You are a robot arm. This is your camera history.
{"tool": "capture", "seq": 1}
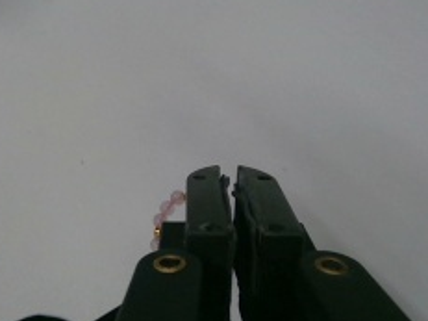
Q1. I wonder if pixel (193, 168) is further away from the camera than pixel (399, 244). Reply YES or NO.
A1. YES.

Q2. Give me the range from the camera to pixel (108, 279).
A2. Around 15.8 cm.

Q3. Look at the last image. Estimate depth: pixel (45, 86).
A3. Around 21.6 cm.

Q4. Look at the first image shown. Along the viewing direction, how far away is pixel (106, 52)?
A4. Around 22.2 cm.

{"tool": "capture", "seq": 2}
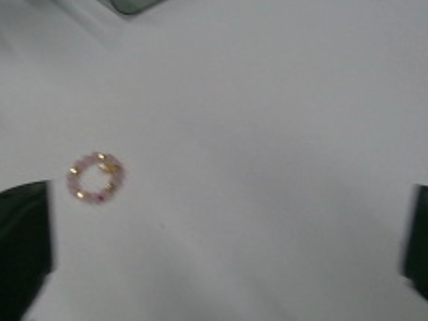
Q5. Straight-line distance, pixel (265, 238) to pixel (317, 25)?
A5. Around 14.2 cm.

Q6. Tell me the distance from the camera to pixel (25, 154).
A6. Around 20.1 cm.

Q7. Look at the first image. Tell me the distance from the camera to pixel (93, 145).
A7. Around 19.2 cm.

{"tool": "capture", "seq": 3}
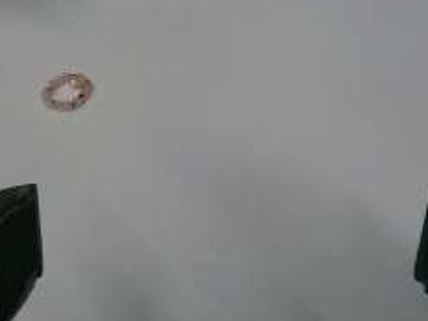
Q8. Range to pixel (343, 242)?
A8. Around 14.2 cm.

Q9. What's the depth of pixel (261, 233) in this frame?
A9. Around 14.7 cm.

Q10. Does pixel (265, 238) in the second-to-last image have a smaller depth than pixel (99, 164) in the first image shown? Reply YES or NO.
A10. YES.

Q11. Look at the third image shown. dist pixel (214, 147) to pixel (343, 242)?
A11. Around 6.5 cm.

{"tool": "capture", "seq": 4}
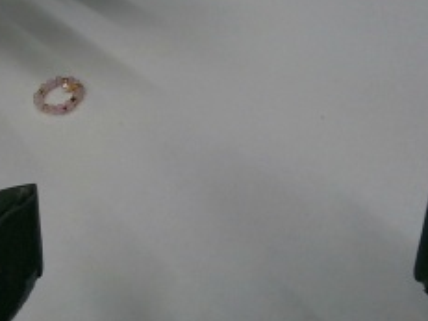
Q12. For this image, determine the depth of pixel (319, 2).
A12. Around 24.4 cm.

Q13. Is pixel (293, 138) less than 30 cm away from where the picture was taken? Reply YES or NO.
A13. YES.

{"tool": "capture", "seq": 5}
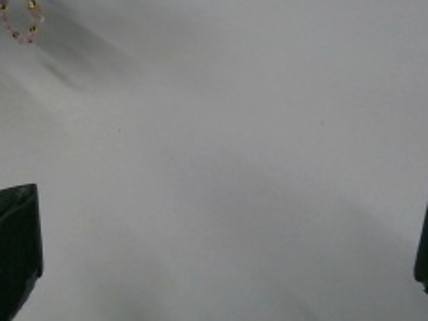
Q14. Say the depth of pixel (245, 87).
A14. Around 20.1 cm.

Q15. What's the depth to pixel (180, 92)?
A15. Around 20.4 cm.

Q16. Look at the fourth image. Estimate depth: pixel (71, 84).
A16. Around 21.3 cm.

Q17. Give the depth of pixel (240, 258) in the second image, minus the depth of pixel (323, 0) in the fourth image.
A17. -8.9 cm.

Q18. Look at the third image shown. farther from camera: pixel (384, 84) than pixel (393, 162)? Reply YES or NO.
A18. YES.

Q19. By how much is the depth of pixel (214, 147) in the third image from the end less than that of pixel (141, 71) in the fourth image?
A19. 4.1 cm.

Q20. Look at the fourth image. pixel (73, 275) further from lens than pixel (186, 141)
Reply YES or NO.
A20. NO.

